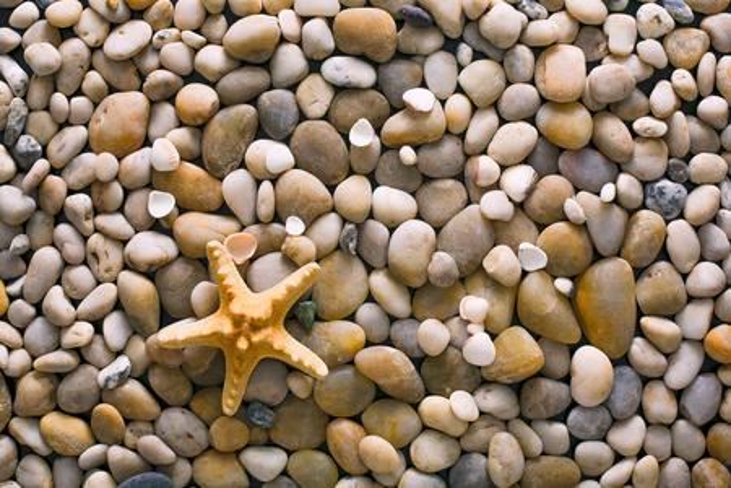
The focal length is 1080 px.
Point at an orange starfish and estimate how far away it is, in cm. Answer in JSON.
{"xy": [247, 326], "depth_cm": 62.2}
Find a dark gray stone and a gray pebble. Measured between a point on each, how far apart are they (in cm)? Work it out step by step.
Dark gray stone: at (543, 397), depth ≈ 65.6 cm
Gray pebble: at (624, 392), depth ≈ 65.8 cm
Gap across the image ≈ 5.0 cm
Depth gap = 65.8 − 65.6 = 0.2 cm
Total distance = √(gap across the image² + depth gap²) = √(5.0² + 0.2²) = 5.0 cm
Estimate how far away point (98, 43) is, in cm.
66.8
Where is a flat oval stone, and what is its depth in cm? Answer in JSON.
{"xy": [606, 305], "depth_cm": 65.3}
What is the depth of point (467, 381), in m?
0.659
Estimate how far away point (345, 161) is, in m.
0.661
